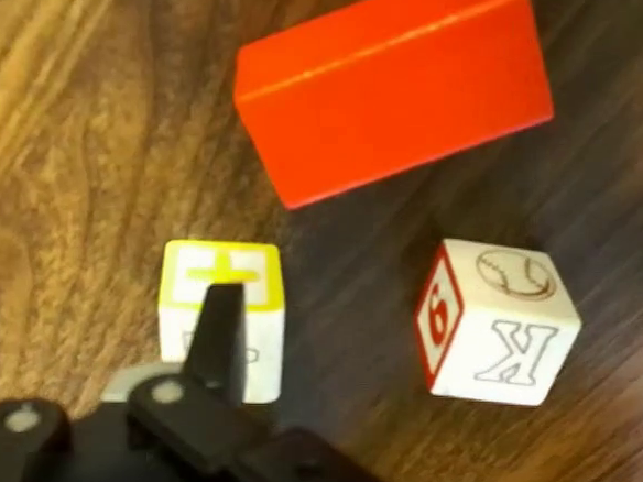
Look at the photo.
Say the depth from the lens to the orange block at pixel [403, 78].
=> The orange block at pixel [403, 78] has a depth from the camera of 15.9cm.
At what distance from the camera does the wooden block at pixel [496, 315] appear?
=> Looking through the camera, the wooden block at pixel [496, 315] is about 19.0cm away.
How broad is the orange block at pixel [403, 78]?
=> The orange block at pixel [403, 78] measures 3.7cm across.
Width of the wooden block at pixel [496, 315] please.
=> The width across the wooden block at pixel [496, 315] works out to 4.3cm.
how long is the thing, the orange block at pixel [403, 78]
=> At its longest, the orange block at pixel [403, 78] measures roughly 5.9cm.
